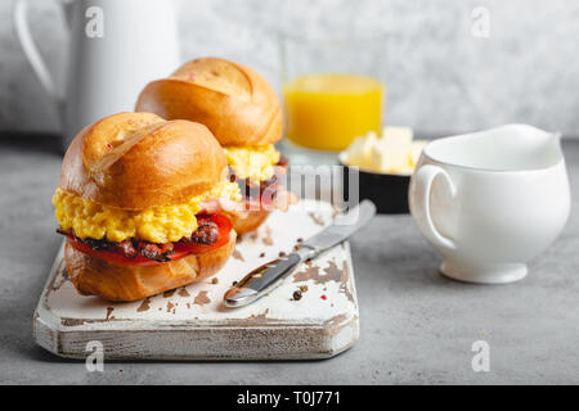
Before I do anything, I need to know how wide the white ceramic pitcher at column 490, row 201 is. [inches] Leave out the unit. 3.8
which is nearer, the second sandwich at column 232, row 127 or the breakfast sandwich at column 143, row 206 breakfast sandwich
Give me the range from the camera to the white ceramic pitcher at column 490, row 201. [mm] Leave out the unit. 673
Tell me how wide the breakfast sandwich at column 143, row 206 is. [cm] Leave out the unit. 9.7
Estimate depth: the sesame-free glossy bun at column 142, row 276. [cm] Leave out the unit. 63.4
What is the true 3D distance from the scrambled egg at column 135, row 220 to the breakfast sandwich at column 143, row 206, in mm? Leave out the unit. 12
